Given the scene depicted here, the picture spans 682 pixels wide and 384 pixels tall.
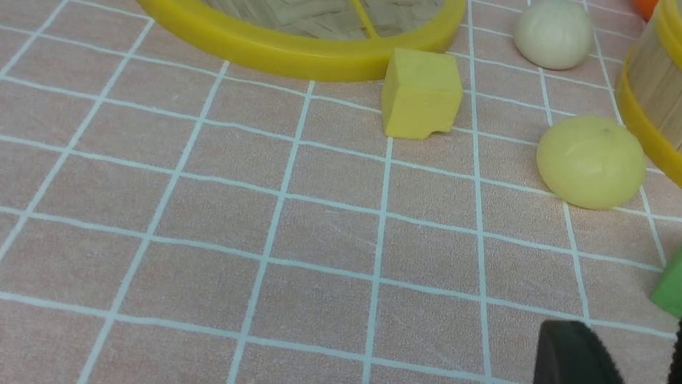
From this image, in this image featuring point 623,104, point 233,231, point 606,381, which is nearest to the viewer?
point 606,381

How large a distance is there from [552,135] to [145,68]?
0.23 meters

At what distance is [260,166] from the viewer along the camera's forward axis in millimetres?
340

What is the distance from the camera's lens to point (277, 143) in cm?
35.7

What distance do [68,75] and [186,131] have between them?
0.07 meters

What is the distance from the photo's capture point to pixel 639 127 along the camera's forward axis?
0.40 meters

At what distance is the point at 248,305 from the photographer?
10.78 inches

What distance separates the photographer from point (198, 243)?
0.29 m

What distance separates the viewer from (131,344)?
9.80 inches

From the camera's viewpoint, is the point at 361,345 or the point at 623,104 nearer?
the point at 361,345

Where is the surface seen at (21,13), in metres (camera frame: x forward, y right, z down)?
(0.387, -0.181, -0.102)

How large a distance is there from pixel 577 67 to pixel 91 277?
38.0cm

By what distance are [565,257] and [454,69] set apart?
0.402ft

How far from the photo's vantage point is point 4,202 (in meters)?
0.28

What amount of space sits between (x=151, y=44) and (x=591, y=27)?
30.7cm

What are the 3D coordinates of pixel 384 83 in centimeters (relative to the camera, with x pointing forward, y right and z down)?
(38.4, 2.6, -6.4)

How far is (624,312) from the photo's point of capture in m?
0.32

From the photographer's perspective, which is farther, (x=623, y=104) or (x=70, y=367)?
(x=623, y=104)

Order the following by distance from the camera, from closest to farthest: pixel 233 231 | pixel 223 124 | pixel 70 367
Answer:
pixel 70 367, pixel 233 231, pixel 223 124

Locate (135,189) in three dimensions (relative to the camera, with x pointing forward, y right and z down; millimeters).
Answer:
(308, -94, -1)

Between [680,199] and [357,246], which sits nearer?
[357,246]

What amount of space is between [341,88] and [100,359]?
223 mm

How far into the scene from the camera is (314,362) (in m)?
0.26
